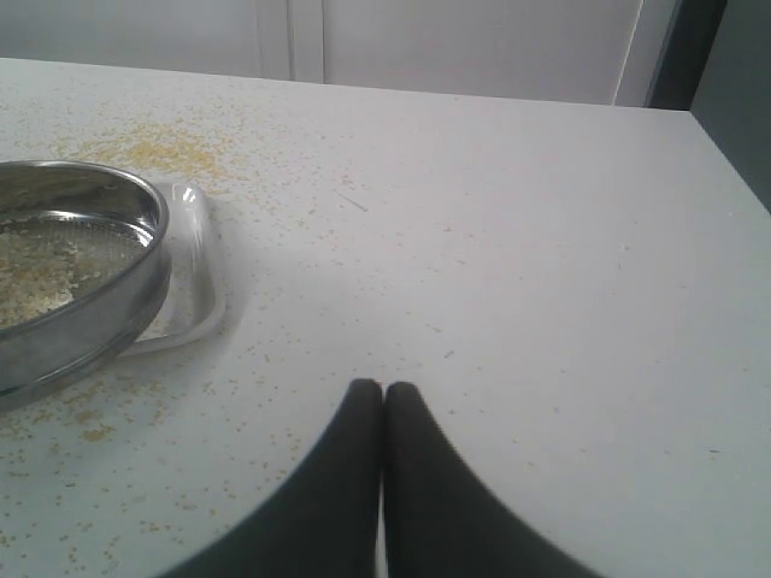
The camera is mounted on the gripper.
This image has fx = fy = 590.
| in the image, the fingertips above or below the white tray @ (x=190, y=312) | below |
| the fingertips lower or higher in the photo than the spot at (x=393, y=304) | lower |
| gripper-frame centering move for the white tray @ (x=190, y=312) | 4.7 inches left / 3.5 inches down |
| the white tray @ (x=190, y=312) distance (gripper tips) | 11.2 inches |
